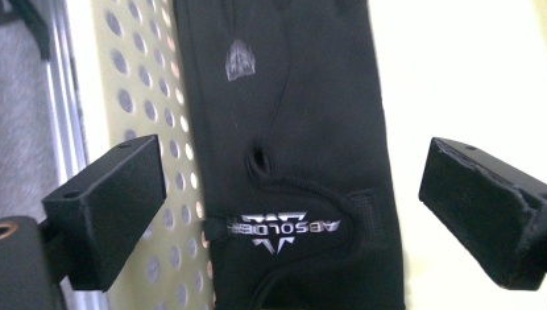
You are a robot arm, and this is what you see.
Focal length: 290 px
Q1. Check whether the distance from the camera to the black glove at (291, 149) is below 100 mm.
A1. no

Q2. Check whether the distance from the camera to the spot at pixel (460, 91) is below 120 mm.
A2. no

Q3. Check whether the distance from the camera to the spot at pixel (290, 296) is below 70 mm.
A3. no

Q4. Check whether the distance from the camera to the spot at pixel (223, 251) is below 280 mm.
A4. yes

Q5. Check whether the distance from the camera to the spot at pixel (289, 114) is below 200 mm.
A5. yes

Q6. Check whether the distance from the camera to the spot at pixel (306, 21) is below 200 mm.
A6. yes

